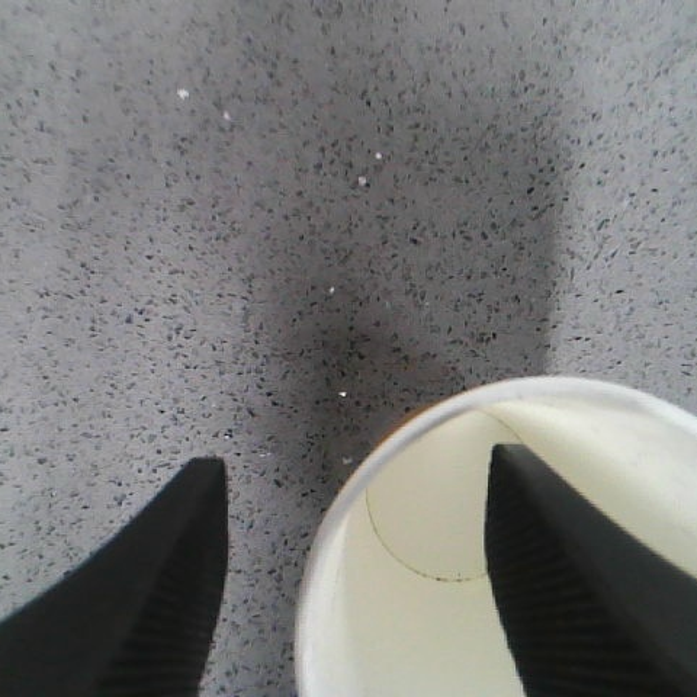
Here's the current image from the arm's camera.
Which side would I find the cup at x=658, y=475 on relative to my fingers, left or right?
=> right
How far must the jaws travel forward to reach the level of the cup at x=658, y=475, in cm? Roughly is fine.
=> 2
